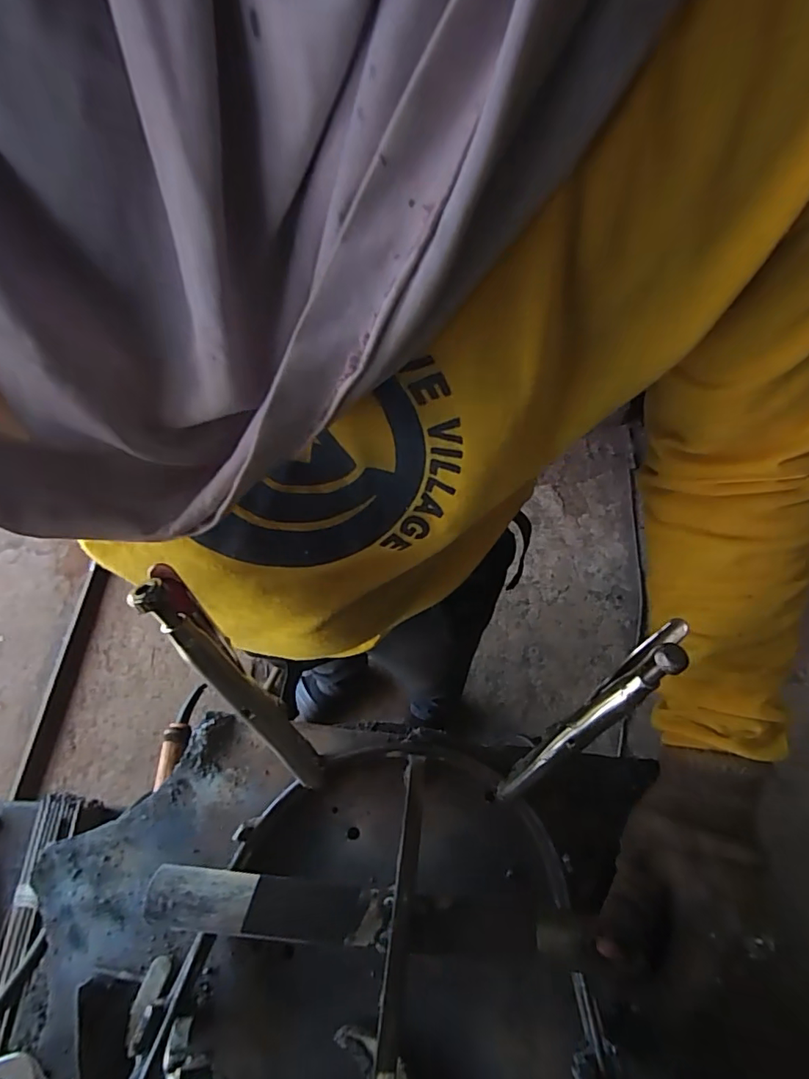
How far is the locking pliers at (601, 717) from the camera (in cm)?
28.9
